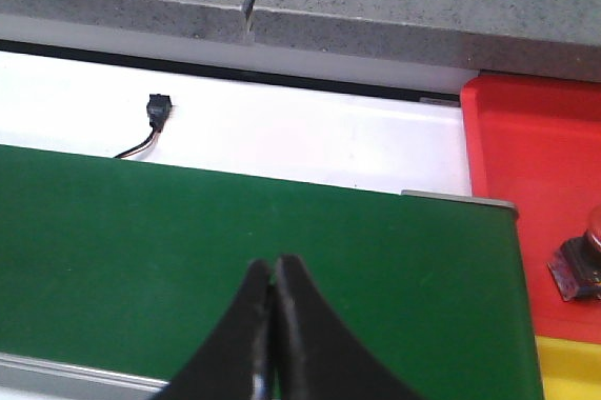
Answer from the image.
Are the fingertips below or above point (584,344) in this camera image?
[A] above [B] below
[A] above

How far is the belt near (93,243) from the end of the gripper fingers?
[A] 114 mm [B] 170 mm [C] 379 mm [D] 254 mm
[D] 254 mm

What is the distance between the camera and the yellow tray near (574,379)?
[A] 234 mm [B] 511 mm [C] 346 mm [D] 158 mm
[C] 346 mm

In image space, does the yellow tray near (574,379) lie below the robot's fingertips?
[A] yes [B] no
[A] yes

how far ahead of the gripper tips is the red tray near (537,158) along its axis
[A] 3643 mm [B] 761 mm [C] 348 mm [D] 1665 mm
[C] 348 mm

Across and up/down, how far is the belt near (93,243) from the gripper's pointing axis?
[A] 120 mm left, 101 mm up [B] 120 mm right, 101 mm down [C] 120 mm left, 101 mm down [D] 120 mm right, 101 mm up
[C] 120 mm left, 101 mm down

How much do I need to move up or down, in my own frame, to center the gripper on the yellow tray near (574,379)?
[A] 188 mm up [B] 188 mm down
[B] 188 mm down

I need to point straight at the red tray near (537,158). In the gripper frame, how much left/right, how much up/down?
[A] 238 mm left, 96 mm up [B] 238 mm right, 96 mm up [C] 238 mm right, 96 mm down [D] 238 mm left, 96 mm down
[C] 238 mm right, 96 mm down

